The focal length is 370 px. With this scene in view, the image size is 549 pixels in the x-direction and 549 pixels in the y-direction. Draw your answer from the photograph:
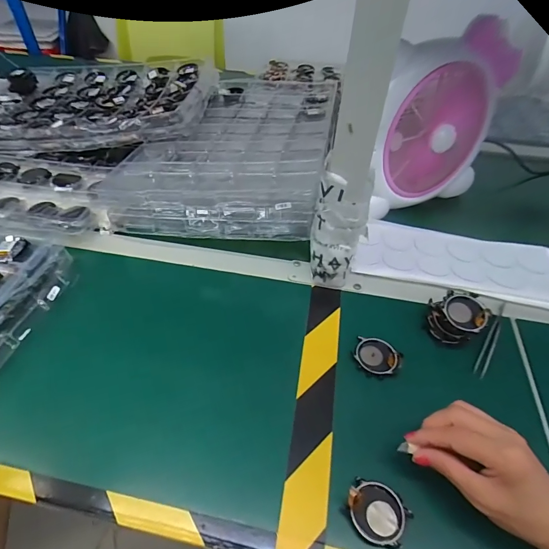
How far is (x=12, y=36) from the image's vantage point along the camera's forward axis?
1.770 m

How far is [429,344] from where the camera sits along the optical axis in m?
0.433

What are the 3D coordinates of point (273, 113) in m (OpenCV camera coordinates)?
(-0.003, -0.296, 0.678)

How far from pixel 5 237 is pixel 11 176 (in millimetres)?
183

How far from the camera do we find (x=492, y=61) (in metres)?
0.504

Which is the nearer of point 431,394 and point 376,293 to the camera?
point 431,394

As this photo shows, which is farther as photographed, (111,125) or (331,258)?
(111,125)

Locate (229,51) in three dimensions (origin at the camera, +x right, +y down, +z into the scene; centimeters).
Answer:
(-16.8, -83.3, 136.8)

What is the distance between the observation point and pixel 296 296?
47.9cm

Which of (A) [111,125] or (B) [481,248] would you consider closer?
(B) [481,248]

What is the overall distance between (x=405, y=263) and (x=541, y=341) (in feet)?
0.610

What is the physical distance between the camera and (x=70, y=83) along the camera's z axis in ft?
2.528

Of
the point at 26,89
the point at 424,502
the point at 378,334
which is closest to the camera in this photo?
the point at 424,502

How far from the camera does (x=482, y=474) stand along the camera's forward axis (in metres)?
0.293

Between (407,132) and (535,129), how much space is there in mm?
464

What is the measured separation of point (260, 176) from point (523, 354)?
38.6 centimetres

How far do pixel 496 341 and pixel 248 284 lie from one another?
309 mm

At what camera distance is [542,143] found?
0.773 m

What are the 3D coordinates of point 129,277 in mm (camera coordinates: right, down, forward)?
(-208, 4, 524)

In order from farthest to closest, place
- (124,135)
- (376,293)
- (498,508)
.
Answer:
(124,135) → (376,293) → (498,508)

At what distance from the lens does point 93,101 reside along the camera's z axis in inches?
28.05

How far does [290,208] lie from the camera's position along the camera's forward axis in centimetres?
45.5

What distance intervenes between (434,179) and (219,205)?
357 mm
